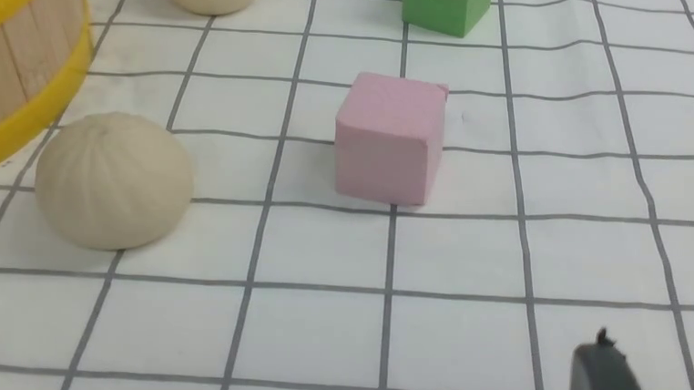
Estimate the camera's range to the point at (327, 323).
27 centimetres.
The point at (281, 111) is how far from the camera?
36 centimetres.
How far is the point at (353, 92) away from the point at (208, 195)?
7 centimetres.
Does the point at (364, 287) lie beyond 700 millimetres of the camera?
No.
